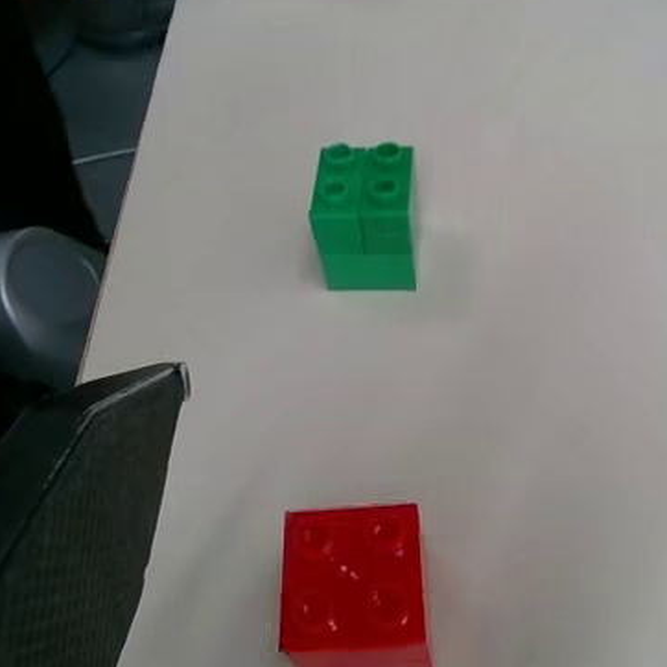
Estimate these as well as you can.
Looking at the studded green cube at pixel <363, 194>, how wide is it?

The real-world width of the studded green cube at pixel <363, 194> is close to 30 mm.

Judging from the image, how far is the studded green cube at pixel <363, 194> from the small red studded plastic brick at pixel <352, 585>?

The segment joining the studded green cube at pixel <363, 194> and the small red studded plastic brick at pixel <352, 585> has a length of 114 mm.

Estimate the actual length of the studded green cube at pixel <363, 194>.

Along its longest axis, the studded green cube at pixel <363, 194> measures 44 mm.

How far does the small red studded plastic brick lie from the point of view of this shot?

In this image, the depth of the small red studded plastic brick is roughly 150 mm.

